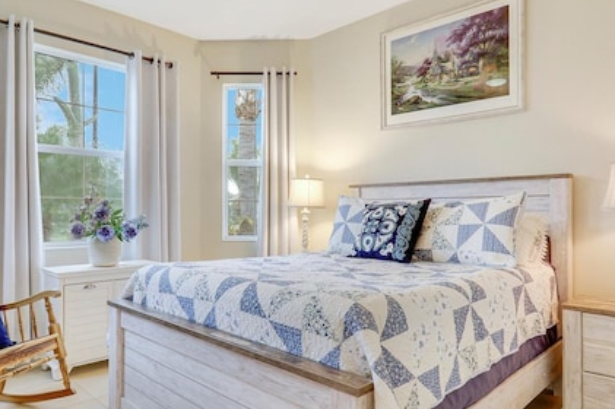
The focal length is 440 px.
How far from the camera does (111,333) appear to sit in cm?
214

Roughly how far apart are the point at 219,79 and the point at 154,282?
2.56 m

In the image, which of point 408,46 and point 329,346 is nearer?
point 329,346

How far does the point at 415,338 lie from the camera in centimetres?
141

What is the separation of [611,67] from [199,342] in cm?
270

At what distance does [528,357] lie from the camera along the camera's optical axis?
2211 millimetres

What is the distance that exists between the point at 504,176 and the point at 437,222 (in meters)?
0.67

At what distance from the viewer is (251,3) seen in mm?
3462

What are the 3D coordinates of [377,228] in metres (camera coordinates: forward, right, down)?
(2.71, 0.41, 0.15)

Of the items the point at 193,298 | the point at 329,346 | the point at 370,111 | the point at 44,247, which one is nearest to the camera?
the point at 329,346

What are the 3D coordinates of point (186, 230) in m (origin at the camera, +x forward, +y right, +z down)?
(3.90, -1.11, 0.24)

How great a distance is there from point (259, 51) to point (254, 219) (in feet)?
5.11

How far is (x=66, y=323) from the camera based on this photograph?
272 centimetres

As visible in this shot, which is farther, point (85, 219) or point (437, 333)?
point (85, 219)

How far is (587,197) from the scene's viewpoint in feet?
8.91

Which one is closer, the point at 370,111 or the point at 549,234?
the point at 549,234

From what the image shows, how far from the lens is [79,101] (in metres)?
3.41

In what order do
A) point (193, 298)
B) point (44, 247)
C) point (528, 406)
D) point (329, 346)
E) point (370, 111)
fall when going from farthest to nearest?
point (370, 111) → point (44, 247) → point (528, 406) → point (193, 298) → point (329, 346)

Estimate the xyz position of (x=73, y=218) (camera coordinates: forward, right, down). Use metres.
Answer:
(3.20, -1.79, 0.11)

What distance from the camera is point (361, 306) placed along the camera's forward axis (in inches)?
52.4

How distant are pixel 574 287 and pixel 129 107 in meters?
3.40

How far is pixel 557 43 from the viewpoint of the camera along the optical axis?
289cm

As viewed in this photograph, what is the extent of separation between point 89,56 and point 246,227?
76.0 inches
